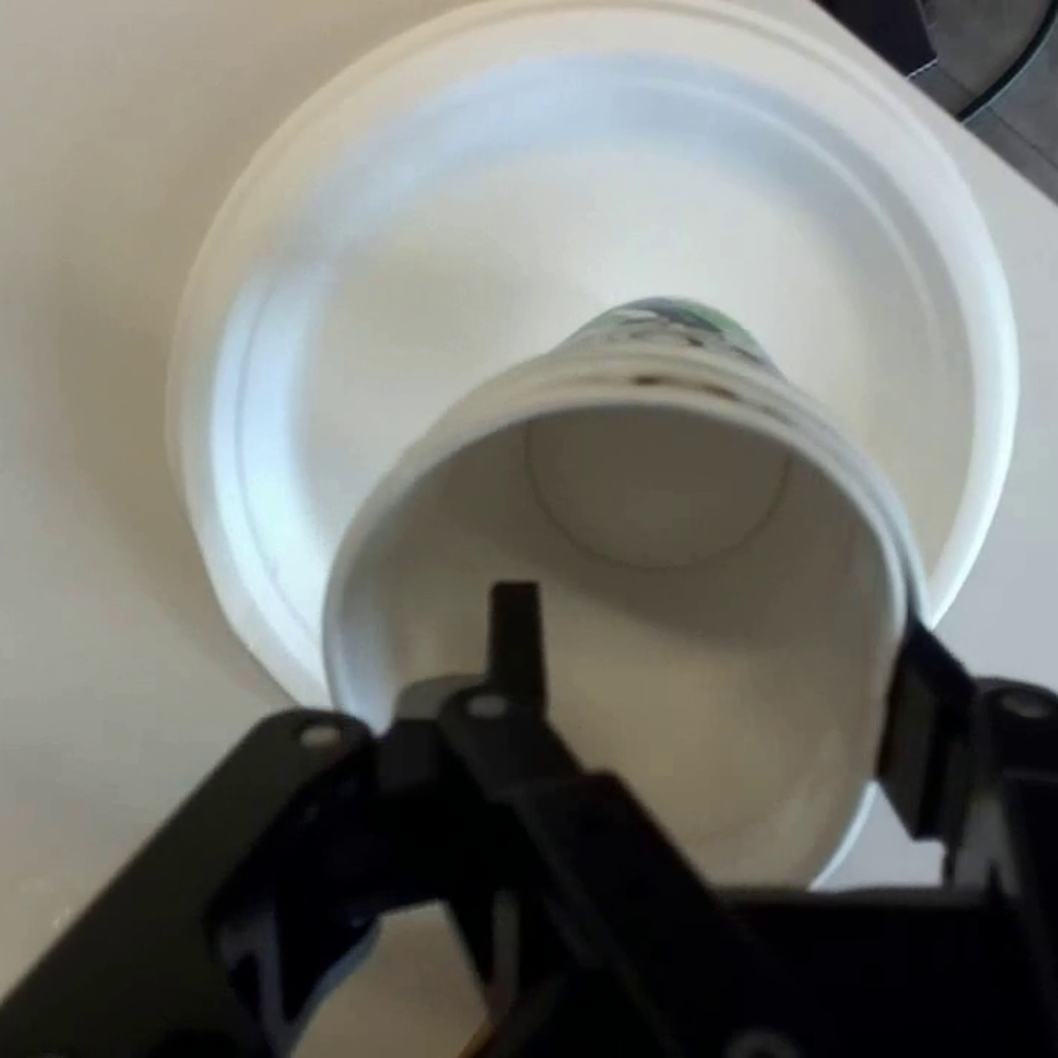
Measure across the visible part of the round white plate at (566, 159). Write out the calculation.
True span ~ 21.9 cm
Edges: (170, 385), (1000, 271)
Apparent span = sqrt((1000 - 170)**2 + (385 - 271)**2) = 838 px
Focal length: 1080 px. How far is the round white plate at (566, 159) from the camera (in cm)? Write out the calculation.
Depth = focal length * true span / apparent span = 1080 * 21.9 / 838 = 28.2 cm
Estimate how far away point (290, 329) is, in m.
0.285
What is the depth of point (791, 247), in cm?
28.6
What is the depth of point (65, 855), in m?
0.352
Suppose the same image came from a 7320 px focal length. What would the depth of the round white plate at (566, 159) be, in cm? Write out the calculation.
Depth = focal length * true span / apparent span = 7320 * 21.9 / 838 = 191.3 cm
